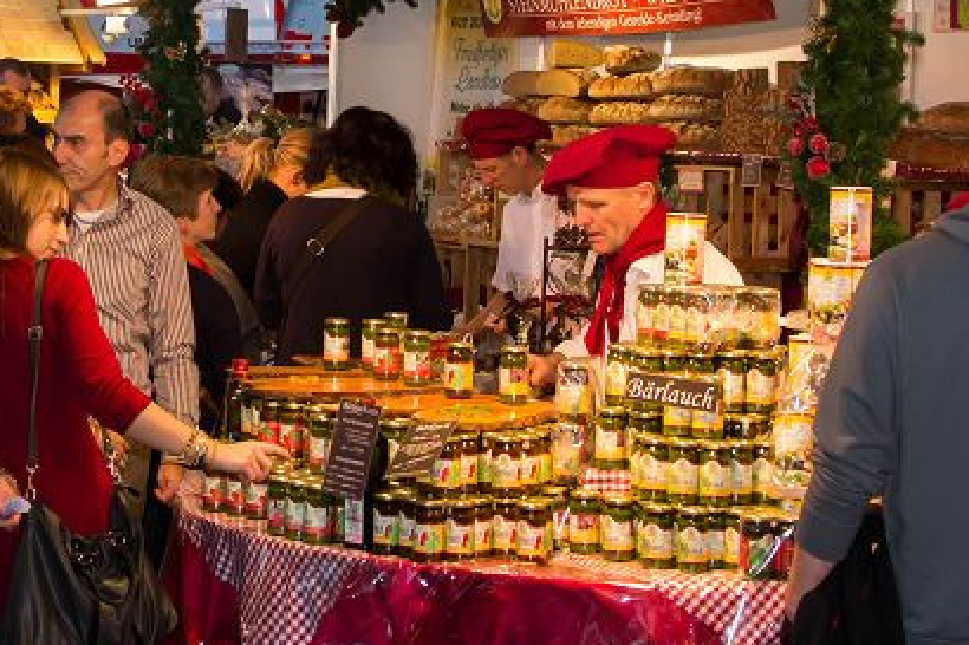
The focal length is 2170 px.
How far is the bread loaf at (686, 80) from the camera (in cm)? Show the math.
Edge pixels: (654, 80), (728, 83)
Actual size ≈ 27.1 cm
Apparent size = √((728 - 654)² + (83 - 80)²) = 74 px
Distance from the camera = focal length · actual size / apparent size = 2170 · 27.1 / 74 = 794.7 cm
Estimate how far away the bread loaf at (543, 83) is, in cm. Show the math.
Edge pixels: (505, 84), (582, 82)
Actual size ≈ 30.4 cm
Apparent size = √((582 - 505)² + (84 - 82)²) = 77 px
Distance from the camera = focal length · actual size / apparent size = 2170 · 30.4 / 77 = 856.7 cm
